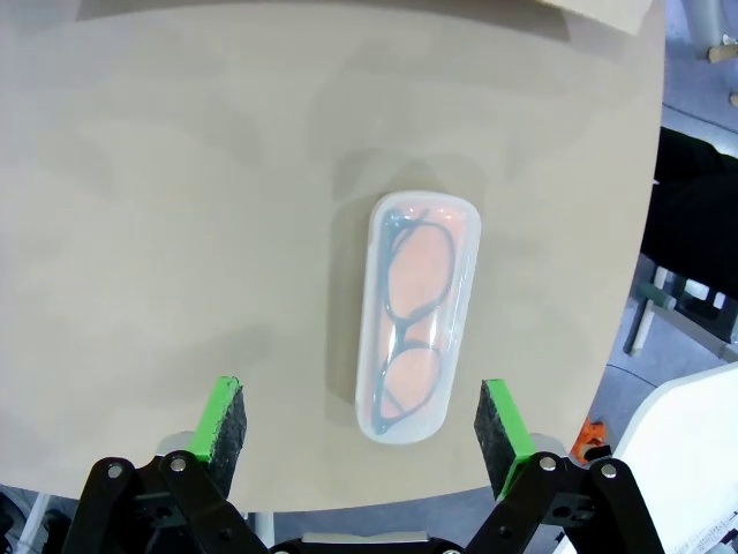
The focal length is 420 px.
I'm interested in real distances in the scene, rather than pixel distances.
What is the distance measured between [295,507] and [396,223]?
0.828 feet

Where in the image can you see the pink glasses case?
(414, 313)

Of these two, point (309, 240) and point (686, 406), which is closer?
point (309, 240)

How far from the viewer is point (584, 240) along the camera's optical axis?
0.885 ft

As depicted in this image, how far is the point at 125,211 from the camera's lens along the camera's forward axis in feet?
0.671

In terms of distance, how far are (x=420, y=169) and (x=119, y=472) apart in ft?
0.674

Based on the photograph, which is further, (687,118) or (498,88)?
(687,118)

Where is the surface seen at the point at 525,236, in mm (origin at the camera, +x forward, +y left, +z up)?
(259, -102, 32)

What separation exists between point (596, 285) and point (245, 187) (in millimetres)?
258

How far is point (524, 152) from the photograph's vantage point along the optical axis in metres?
0.237

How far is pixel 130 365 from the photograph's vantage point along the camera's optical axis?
24.0 cm

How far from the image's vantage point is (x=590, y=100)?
23.1 centimetres

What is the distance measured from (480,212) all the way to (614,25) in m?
0.147

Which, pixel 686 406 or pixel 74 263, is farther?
pixel 686 406

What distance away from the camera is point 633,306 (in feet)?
4.747

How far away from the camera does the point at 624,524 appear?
69 millimetres

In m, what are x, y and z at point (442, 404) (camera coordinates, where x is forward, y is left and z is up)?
(0.301, -0.054, -0.089)

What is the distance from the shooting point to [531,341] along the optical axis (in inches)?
11.59
